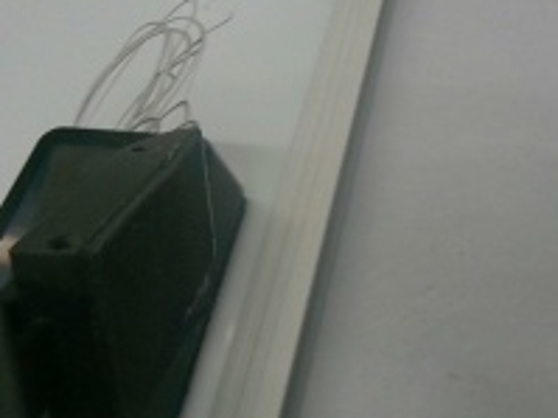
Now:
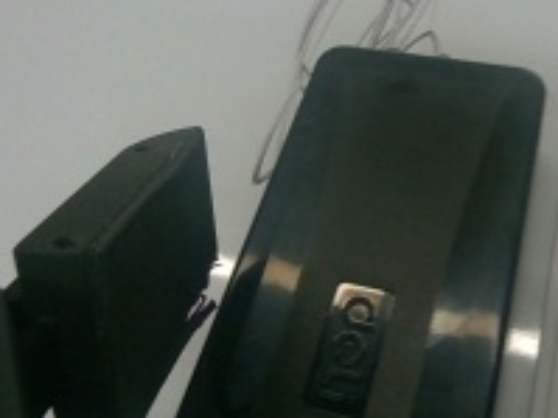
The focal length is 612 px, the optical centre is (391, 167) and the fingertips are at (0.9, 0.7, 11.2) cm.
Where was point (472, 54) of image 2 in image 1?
[215, 118]
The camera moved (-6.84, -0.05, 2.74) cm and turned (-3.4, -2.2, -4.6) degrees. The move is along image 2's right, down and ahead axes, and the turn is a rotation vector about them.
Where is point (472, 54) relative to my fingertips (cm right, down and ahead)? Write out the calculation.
Match in image 1: (215, 118)
Lens distortion: small
With the camera's turn undone = (215, 118) rotated by (3.4, 2.2, 4.6) degrees = (245, 69)
Parallax in x = 245 - 472 = -227 px
Pixels from centre = 245 - 391 = -146 px
Depth = (focal length * move right - pixels from centre * move ahead) / parallax = (612 * (-6.84) - (-146) * 2.74) / (-227) = (-4186.08 - (-400.04)) / (-227) = -3786.04 / (-227) = 16.7 cm
Right of the camera = (x - centre x) * depth / focal length = (472 - 391) * 16.7 / 612 = 2.2 cm
Down from the camera = (y - centre y) * depth / focal length = (54 - 167) * 16.7 / 612 = -3.1 cm
From the fingertips = (right, down, depth) - fingertips = (2.2, -3.1, 16.7) - (0.9, 0.7, 11.2) = (1.3, -3.8, 5.5) cm
Would closing now pinch that exact spot? no
